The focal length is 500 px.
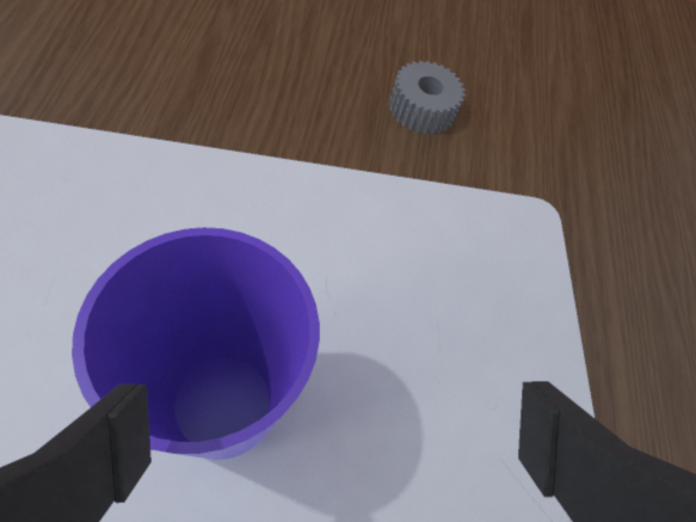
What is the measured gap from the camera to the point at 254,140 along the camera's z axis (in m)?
0.310

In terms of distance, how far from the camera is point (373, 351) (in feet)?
0.833

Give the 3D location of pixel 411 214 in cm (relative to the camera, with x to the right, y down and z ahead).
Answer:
(3.8, -2.8, 29.9)

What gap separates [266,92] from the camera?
1.084 ft

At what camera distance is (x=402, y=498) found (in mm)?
223

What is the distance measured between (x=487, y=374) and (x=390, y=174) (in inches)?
5.30

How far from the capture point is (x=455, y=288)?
0.917ft

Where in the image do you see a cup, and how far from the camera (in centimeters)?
(201, 338), 21.4 centimeters

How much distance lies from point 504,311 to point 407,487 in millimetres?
110

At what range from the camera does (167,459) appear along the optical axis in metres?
0.216

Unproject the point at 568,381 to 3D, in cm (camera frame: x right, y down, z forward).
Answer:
(11.8, 6.4, 26.3)

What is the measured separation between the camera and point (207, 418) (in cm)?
22.2

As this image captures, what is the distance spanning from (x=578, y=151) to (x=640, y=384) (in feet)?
0.544

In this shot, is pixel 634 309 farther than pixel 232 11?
No

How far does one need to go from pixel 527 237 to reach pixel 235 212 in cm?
17.6

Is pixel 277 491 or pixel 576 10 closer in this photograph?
pixel 277 491

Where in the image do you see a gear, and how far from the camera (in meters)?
(423, 105), 0.319 meters

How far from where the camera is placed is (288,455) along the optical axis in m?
0.224

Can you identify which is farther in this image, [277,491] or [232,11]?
[232,11]
